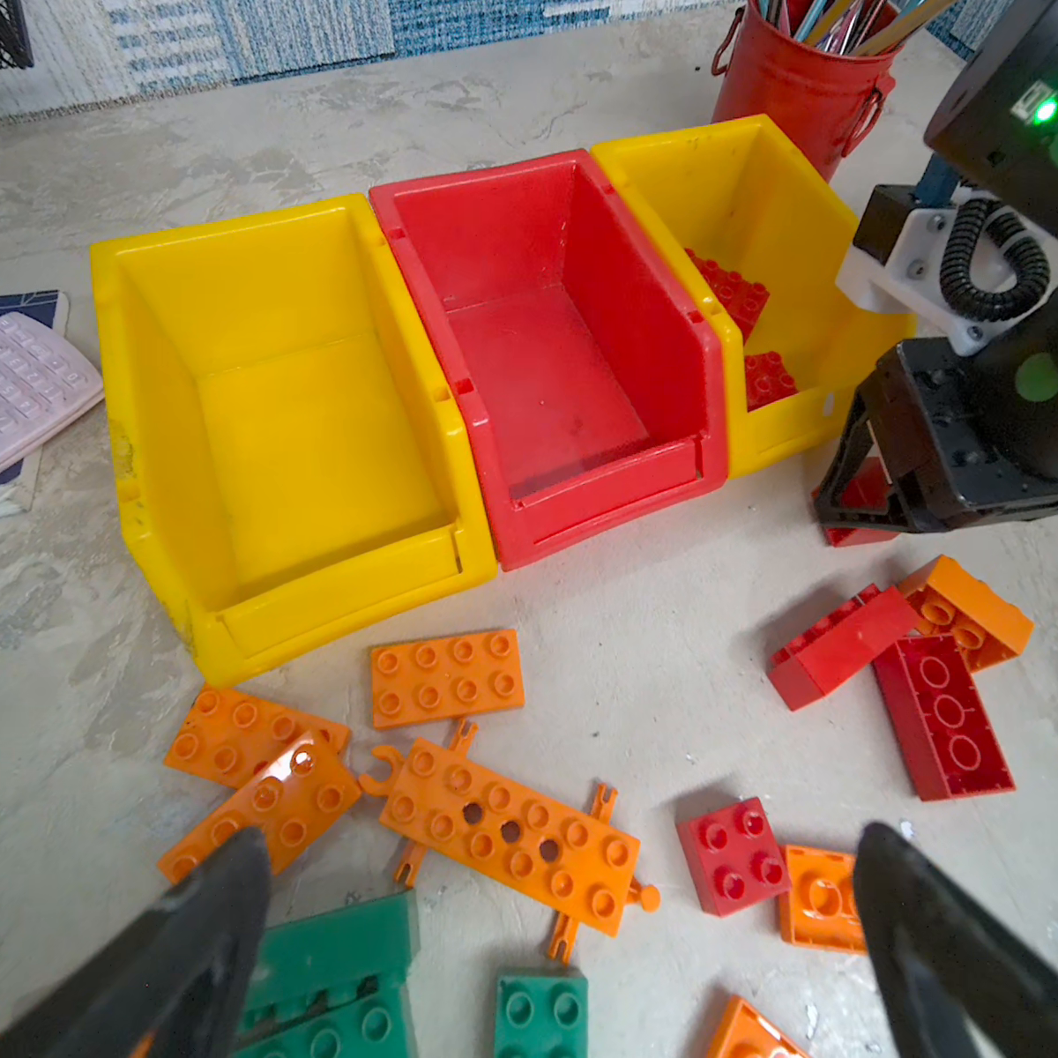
Q: In terms of distance to the camera, which is greater: the pencil cup at (819, 93) or the orange plate at (455, 677)?
A: the pencil cup
Q: wondering how long the orange plate at (455, 677) is
Round it.
A: 0.06 meters
